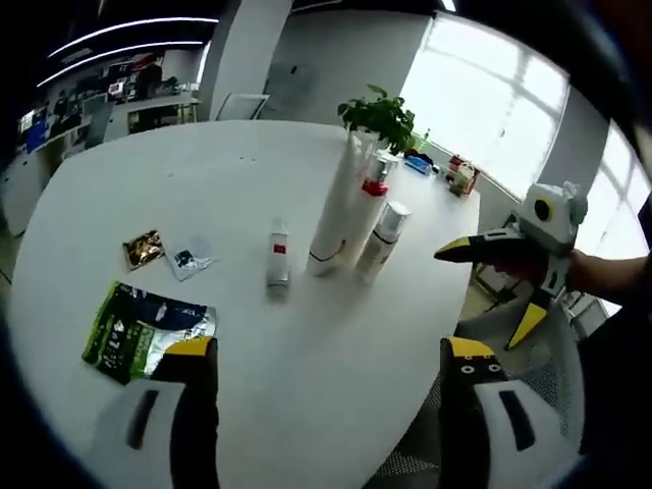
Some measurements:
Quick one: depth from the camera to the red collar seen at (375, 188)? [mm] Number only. 247
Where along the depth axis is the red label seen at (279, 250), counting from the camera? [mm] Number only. 264
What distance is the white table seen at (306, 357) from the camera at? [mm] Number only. 198
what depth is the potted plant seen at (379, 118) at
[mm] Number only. 798
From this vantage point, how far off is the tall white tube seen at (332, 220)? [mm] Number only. 230
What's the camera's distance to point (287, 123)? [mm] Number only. 1076
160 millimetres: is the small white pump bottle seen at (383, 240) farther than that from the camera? yes
